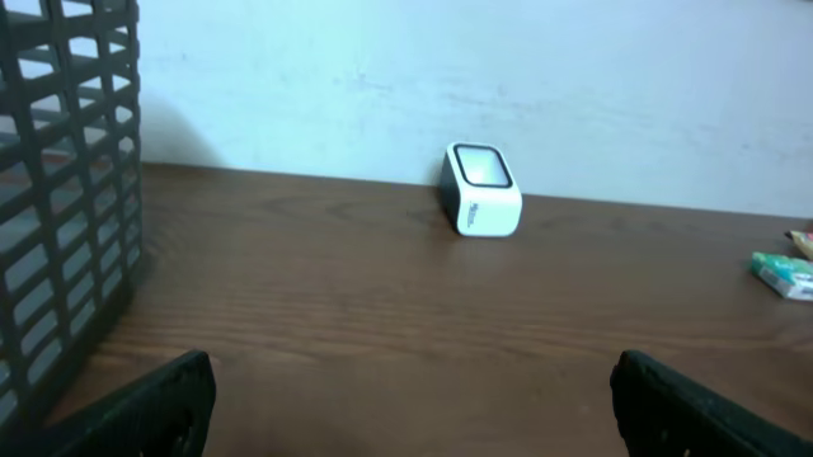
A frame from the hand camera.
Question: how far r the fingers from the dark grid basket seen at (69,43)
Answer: About 24.7 centimeters.

